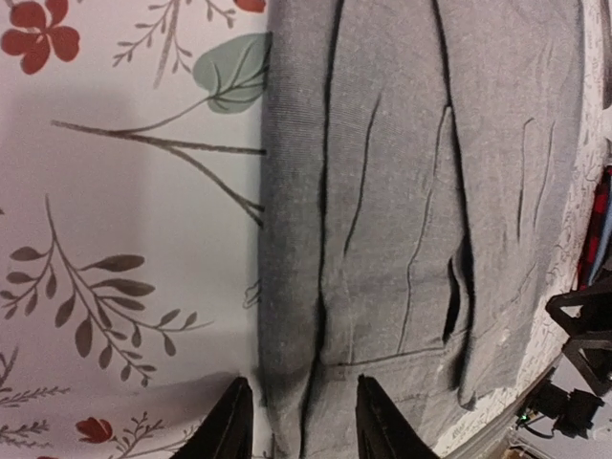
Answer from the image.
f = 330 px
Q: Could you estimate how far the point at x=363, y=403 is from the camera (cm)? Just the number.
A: 8.1
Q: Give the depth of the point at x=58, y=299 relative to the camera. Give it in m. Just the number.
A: 0.060
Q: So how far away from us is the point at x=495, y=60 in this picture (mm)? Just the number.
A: 111
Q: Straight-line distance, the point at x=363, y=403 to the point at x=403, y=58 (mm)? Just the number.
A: 101
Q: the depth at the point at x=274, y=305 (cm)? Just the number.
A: 8.7
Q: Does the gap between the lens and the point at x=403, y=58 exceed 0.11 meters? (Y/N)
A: N
